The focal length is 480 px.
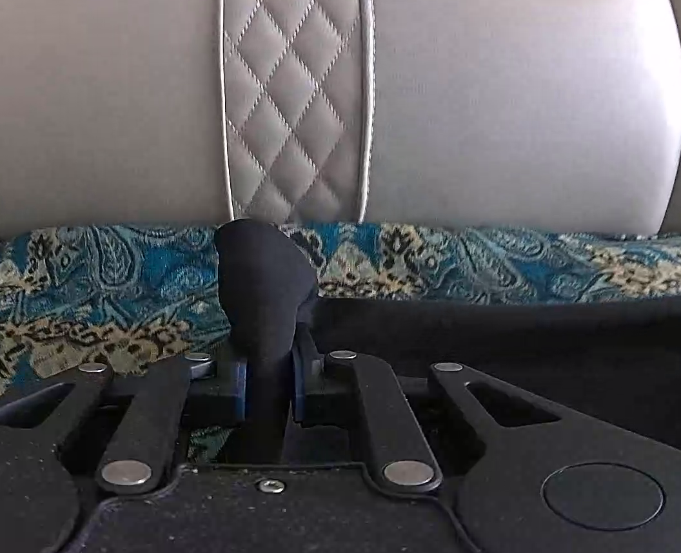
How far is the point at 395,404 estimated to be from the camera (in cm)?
8.6

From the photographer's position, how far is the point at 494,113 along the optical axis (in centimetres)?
27.9

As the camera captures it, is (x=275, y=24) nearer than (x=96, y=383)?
No

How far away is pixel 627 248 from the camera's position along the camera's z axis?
1.021 feet

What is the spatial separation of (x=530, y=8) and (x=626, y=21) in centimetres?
9.3

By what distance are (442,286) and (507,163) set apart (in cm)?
9.5

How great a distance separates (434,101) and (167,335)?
0.200 metres

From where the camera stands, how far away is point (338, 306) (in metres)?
0.179

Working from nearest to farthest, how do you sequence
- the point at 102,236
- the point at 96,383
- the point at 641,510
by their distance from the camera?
the point at 641,510 < the point at 96,383 < the point at 102,236

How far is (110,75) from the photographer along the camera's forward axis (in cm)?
24.7

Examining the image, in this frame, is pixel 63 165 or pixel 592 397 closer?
pixel 592 397

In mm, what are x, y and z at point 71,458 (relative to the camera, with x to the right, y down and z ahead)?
(-42, 31, 65)

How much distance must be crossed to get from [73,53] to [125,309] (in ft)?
0.537

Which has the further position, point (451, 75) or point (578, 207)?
point (578, 207)

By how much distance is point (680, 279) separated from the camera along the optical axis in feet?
0.899

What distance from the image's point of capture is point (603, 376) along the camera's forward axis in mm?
164

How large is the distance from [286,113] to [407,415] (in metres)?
0.221

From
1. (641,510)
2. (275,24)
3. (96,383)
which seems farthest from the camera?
(275,24)

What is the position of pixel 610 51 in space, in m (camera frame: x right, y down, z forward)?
(0.200, -0.151, 0.278)

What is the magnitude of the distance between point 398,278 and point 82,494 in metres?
0.240

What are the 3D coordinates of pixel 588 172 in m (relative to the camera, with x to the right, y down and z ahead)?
(0.181, -0.069, 0.308)

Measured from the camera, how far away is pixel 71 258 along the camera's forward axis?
10.79 inches

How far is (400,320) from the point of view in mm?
176
